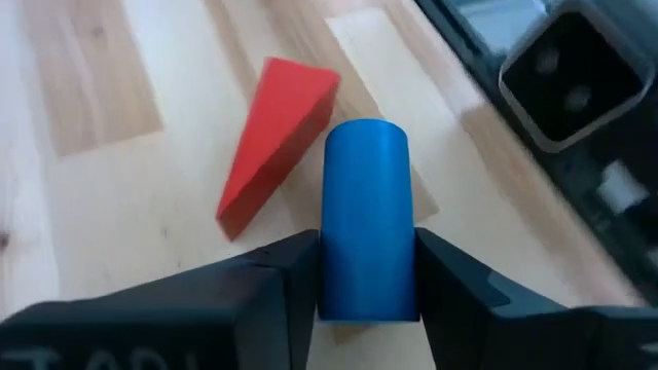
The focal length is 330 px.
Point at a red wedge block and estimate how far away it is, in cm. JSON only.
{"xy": [275, 139], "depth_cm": 10.4}
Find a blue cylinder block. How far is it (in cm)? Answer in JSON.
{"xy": [367, 222], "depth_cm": 9.3}
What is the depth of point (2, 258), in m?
0.11
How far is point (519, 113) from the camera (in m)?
0.14
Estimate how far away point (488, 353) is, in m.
0.06
